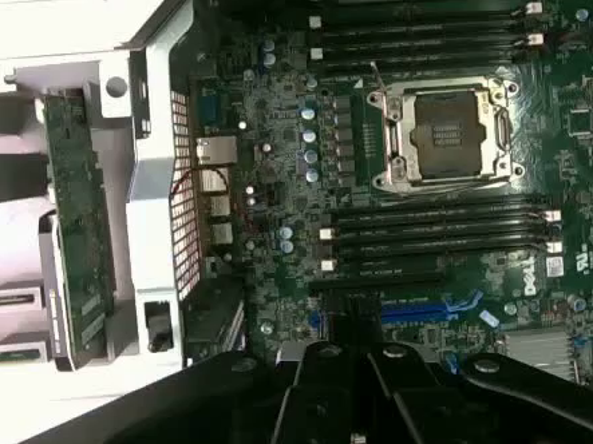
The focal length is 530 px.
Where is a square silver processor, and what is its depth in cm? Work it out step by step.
Position in the image: (446, 125)
Edge pixels: (384, 139), (510, 130)
Size in pixels = sqrt((510 - 384)^2 + (139 - 130)^2) = 126 px
True size ≈ 8.4 cm
Distance = focal length * true size / size in pixels = 530 * 8.4 / 126 = 35.3 cm
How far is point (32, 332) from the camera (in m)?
0.357
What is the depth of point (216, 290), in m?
0.327
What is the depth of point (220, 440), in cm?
9.2
